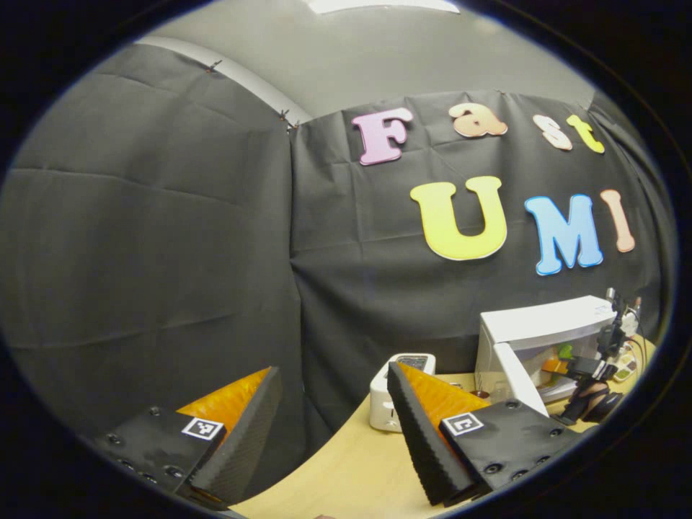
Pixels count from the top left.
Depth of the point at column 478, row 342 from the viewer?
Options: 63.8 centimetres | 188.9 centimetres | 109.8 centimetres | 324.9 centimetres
63.8 centimetres
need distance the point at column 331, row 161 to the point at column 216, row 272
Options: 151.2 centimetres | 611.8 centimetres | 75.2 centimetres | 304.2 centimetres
75.2 centimetres
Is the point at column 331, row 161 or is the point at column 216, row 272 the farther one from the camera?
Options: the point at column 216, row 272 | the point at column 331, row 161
the point at column 331, row 161
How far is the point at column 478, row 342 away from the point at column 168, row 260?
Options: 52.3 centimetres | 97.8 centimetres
97.8 centimetres
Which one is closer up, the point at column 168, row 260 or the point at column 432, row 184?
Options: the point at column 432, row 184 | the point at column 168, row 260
the point at column 168, row 260
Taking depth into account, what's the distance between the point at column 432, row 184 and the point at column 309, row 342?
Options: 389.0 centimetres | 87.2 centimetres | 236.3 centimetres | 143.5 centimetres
87.2 centimetres
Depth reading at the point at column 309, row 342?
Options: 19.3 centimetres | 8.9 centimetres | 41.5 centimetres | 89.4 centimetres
89.4 centimetres
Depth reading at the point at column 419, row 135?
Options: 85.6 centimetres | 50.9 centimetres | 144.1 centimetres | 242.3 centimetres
85.6 centimetres
